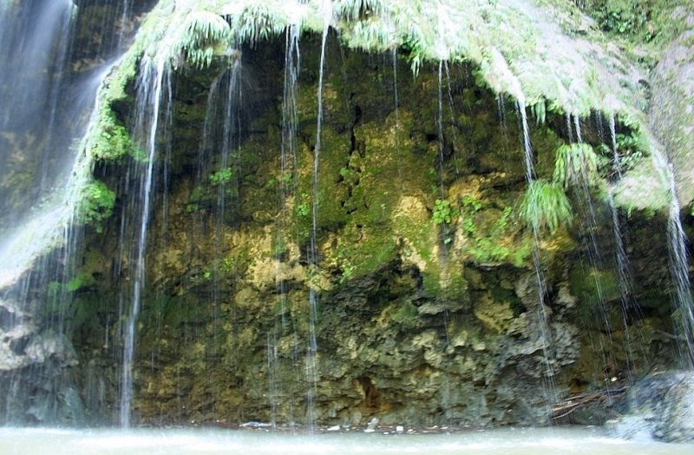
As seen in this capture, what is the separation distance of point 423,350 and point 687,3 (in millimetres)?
6495

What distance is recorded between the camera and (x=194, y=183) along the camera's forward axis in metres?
7.55

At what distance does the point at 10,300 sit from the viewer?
285 inches

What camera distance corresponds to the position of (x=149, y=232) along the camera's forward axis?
7.57 m

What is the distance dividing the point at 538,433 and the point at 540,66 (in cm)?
441

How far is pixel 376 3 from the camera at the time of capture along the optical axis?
6422mm

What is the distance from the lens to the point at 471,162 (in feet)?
22.2

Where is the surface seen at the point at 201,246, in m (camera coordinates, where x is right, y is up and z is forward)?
(-2.03, -0.26, 7.56)

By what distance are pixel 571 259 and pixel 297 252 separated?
3.42 m

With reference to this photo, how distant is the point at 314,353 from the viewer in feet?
23.1

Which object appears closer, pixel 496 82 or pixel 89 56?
pixel 496 82

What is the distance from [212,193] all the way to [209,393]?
2730mm

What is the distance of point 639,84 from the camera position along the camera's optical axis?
7.67 metres

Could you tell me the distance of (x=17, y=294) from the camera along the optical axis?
722 cm

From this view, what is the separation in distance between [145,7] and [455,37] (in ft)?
23.0

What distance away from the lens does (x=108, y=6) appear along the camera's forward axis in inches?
408

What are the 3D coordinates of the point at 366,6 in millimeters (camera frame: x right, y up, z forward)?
(232, 2621, 6426)

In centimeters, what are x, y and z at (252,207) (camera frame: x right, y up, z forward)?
(-129, 27, 744)

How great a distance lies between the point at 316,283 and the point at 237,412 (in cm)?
206

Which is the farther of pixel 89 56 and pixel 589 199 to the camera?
pixel 89 56
